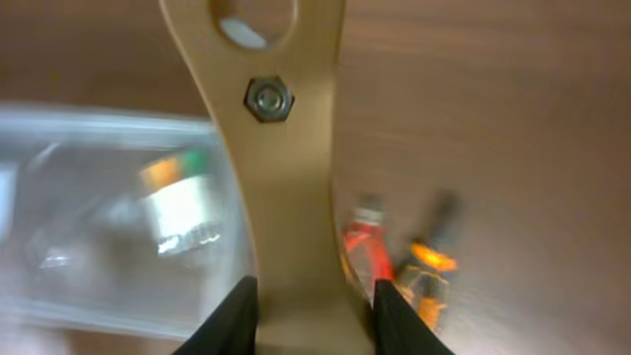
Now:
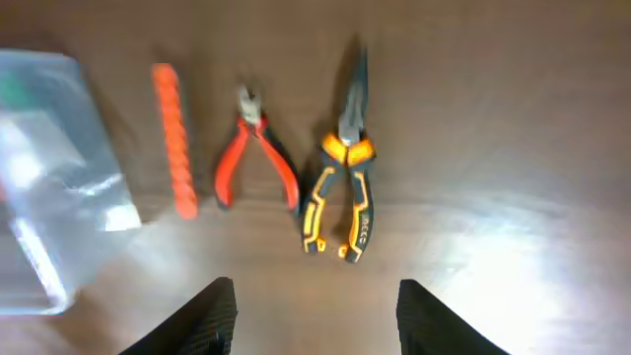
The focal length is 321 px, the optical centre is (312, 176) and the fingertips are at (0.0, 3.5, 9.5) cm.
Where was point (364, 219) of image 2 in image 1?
[441, 314]
